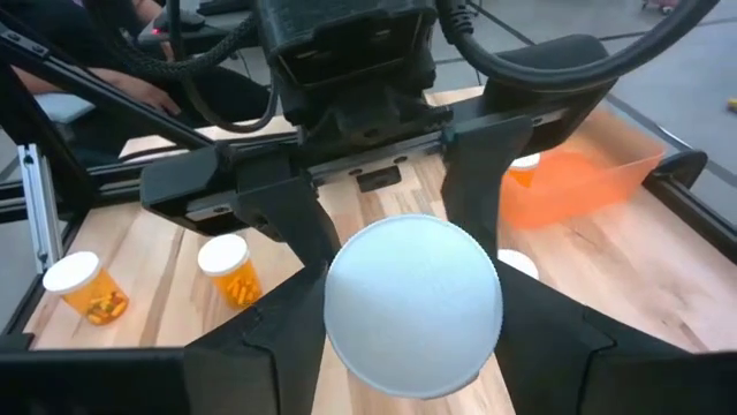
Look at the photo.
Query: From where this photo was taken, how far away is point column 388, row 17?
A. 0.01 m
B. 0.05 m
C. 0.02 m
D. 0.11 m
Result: D
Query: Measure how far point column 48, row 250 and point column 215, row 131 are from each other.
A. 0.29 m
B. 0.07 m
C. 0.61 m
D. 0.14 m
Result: A
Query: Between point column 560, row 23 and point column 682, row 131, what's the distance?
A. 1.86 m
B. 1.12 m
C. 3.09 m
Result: A
